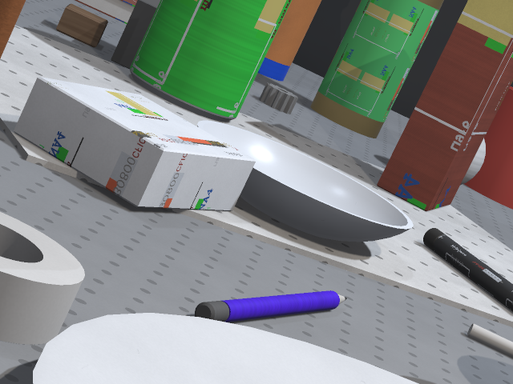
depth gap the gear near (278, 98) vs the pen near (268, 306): 585 millimetres
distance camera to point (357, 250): 748 millimetres
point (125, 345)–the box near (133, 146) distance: 224 millimetres
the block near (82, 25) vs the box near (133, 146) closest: the box
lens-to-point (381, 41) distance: 1217 millimetres
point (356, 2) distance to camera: 1535 millimetres
